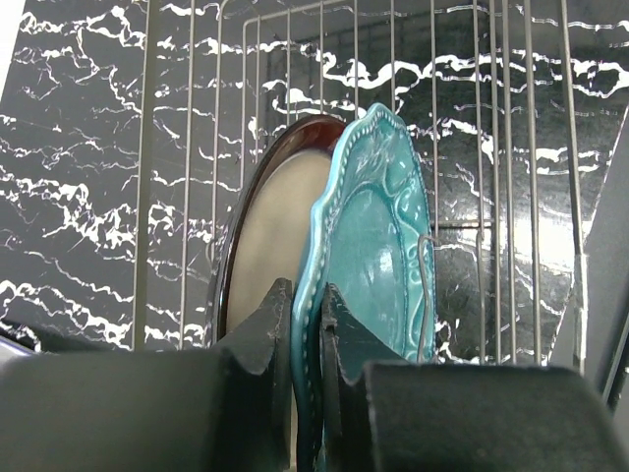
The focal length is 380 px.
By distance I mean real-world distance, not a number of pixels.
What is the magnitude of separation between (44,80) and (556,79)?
574 millimetres

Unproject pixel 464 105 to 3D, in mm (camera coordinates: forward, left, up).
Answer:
(297, -116, 104)

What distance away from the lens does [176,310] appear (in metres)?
0.385

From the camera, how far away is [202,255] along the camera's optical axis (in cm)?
37.7

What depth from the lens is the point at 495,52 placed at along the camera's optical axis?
0.951 feet

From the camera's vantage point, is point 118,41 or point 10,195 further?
point 10,195

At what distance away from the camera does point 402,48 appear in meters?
0.318

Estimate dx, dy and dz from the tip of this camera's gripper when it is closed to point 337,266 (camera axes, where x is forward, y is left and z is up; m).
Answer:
(0.026, -0.012, 0.007)

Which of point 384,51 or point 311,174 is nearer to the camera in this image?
point 311,174

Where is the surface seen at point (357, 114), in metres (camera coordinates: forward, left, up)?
(0.327, -0.035, 0.107)

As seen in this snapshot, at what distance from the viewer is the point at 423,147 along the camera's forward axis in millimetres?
306

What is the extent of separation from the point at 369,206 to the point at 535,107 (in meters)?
0.174

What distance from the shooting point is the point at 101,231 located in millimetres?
432

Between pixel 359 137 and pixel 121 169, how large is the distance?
361 millimetres

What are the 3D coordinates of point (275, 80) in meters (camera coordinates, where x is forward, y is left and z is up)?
(0.361, 0.038, 0.151)

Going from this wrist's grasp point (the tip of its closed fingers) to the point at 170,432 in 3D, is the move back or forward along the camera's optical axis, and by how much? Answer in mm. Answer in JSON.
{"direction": "back", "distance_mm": 115}

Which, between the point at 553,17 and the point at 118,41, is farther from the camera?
the point at 118,41

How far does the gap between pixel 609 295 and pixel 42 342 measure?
570mm

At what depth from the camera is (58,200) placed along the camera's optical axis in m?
0.463

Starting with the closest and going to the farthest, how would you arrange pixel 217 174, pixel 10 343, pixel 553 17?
pixel 553 17, pixel 217 174, pixel 10 343

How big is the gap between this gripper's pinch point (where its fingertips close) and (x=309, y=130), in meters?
0.073

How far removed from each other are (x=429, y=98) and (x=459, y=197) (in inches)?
3.30

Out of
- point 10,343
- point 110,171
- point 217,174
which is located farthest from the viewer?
point 10,343

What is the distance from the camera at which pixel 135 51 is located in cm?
43.3

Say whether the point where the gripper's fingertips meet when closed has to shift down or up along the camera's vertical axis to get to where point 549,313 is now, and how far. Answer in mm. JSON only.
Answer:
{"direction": "down", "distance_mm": 32}

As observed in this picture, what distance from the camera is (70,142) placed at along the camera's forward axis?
0.462 meters
